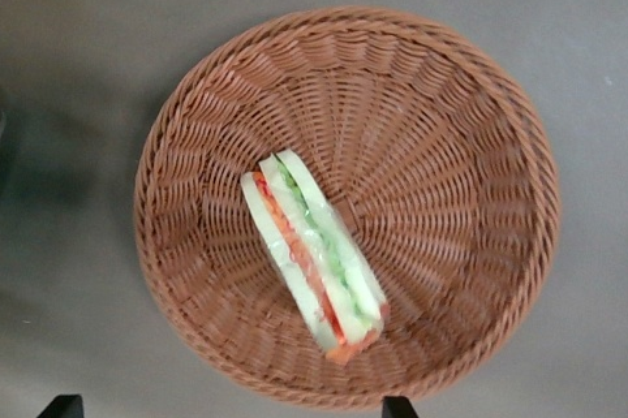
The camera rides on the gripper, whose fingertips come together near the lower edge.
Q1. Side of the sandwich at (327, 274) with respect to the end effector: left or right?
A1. Right

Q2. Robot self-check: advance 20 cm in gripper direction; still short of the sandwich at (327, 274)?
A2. No

